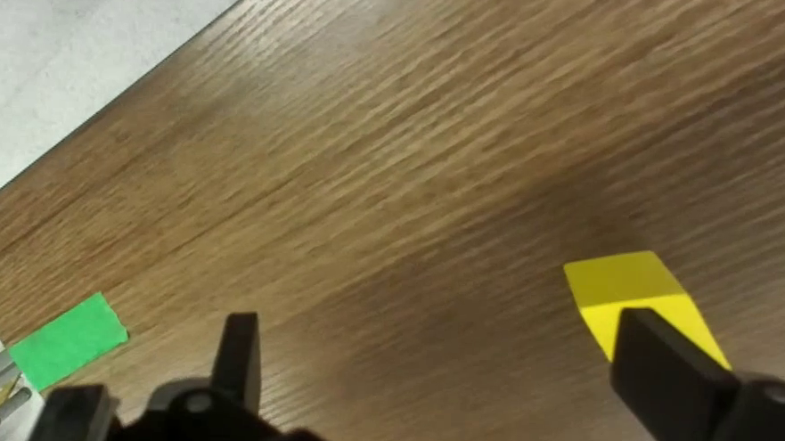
> Which way would a fan aimed from the green tape strip at the yellow block located at 617,282 push the air, right or left as seen by the camera?
[a] right
[b] left
[a] right
> After the wrist spins the camera 360 degrees about its viewing axis, where does the green tape strip appear, left or right?
[a] left
[b] right
[a] left
